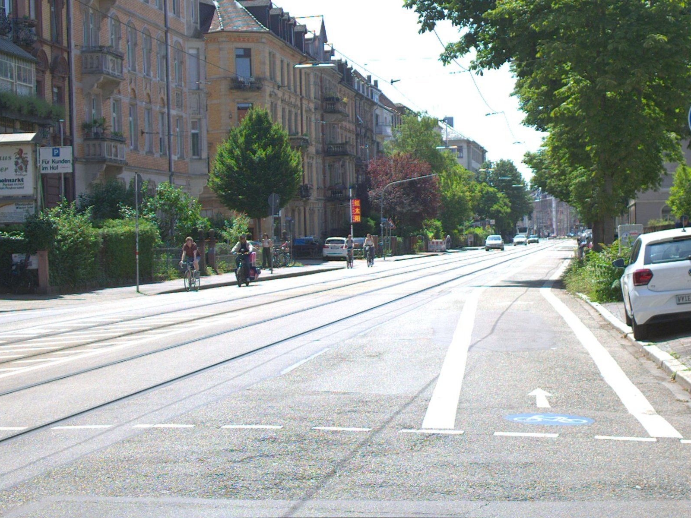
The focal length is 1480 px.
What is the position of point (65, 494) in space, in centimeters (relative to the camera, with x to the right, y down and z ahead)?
(-169, 141, 896)

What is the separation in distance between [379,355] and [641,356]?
3233 millimetres

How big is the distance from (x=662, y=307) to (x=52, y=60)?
1703 inches

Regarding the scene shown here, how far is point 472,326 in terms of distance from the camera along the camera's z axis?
74.6 ft

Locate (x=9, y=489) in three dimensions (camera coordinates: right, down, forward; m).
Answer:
(-2.10, 1.43, 9.24)

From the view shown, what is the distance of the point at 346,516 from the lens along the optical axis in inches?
320

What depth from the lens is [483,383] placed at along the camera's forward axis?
14.9 meters

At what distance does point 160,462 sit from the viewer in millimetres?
10185

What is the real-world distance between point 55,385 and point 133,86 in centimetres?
5511

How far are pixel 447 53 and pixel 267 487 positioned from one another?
52.6 meters

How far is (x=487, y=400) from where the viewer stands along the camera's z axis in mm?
13778

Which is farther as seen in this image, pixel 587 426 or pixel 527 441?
pixel 587 426

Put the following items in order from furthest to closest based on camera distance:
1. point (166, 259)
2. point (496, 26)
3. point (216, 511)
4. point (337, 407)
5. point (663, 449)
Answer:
1. point (166, 259)
2. point (496, 26)
3. point (337, 407)
4. point (663, 449)
5. point (216, 511)

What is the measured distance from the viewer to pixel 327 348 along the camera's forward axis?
19453mm

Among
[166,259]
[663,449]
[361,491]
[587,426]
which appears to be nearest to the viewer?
[361,491]

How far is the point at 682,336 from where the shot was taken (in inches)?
777

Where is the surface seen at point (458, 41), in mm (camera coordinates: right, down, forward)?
(3802, -7308, 49975)

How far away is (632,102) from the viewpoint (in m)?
36.8

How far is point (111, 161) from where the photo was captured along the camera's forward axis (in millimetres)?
64270

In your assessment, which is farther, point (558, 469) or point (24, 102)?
point (24, 102)

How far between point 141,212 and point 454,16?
49.0 feet

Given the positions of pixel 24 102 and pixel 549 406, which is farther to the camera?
pixel 24 102

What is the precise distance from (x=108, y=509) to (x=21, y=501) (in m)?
0.68
